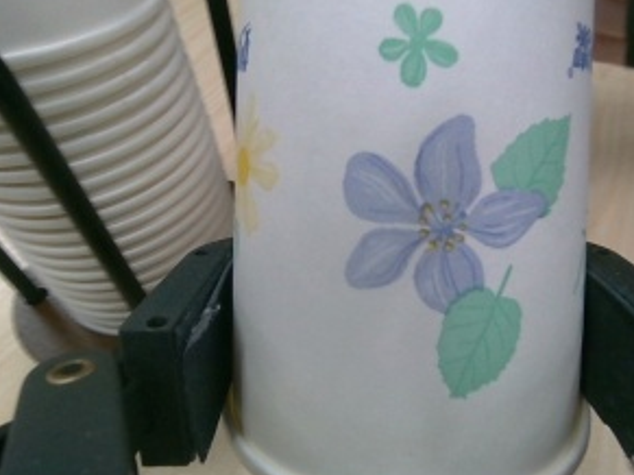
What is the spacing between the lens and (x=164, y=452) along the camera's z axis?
6.7cm

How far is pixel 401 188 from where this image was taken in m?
0.05

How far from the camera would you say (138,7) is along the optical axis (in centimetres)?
11.6

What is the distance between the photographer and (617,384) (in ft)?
0.21

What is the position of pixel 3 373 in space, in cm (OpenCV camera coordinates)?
(-11.2, 4.9, 17.8)

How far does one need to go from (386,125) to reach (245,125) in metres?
0.02

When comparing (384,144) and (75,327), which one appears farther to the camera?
(75,327)

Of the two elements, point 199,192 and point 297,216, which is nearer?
point 297,216

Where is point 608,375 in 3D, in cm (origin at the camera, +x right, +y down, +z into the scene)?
(4.2, 2.0, 6.5)

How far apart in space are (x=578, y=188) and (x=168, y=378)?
0.188 feet

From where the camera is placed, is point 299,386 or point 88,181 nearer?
point 299,386

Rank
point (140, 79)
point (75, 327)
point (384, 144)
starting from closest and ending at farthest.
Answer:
point (384, 144) < point (140, 79) < point (75, 327)

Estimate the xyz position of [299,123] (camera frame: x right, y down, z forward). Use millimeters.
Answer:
(-2, -13, 55)

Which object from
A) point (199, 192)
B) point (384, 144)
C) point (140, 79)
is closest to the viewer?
point (384, 144)

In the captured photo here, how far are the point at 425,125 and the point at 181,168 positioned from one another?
0.349 ft

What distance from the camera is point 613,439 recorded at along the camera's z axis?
0.14m

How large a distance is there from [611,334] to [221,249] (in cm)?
6.3

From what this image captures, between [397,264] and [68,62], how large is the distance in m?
0.09

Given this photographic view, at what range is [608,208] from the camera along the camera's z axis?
214 millimetres

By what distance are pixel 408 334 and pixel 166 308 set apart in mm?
34

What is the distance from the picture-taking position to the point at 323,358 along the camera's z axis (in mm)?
57

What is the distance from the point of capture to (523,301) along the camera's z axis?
0.06 meters

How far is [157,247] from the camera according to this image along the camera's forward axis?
0.15 m
